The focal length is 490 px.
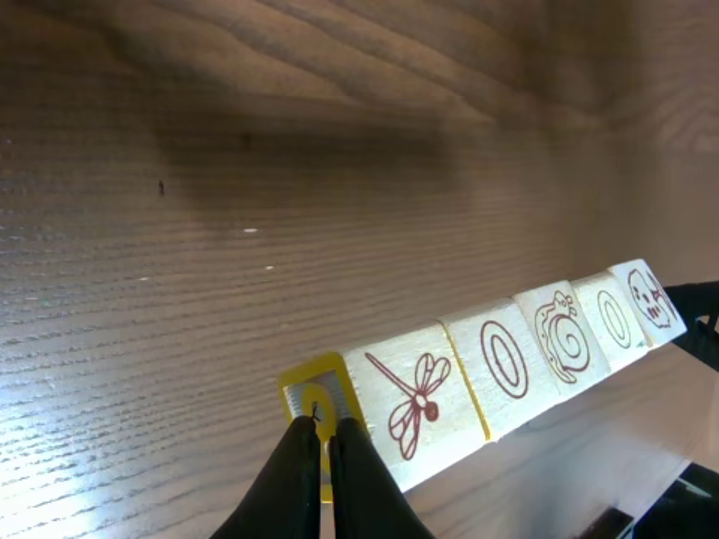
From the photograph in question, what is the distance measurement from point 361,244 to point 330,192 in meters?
0.032

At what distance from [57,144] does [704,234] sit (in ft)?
2.356

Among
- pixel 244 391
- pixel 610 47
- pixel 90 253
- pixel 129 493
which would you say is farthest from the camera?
pixel 610 47

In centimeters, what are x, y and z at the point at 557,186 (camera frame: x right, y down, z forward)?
(14.0, -5.9, 35.4)

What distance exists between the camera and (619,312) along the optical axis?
6.55 inches

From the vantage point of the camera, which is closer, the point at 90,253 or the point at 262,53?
the point at 90,253

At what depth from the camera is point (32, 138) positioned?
0.440 feet

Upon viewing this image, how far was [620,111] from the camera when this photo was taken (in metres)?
0.409

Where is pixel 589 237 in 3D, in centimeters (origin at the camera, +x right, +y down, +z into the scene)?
(18.5, -2.6, 40.5)

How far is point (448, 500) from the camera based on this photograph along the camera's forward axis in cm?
32.3

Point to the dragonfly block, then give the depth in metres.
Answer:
(421, 403), 0.106 metres

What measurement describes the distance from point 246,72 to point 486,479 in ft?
1.028

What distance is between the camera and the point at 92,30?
141mm

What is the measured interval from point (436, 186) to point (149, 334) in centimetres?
16.4

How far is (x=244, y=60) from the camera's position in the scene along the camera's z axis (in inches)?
6.94

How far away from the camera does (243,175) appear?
183 mm

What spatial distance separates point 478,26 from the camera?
0.873ft

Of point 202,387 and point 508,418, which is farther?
point 202,387
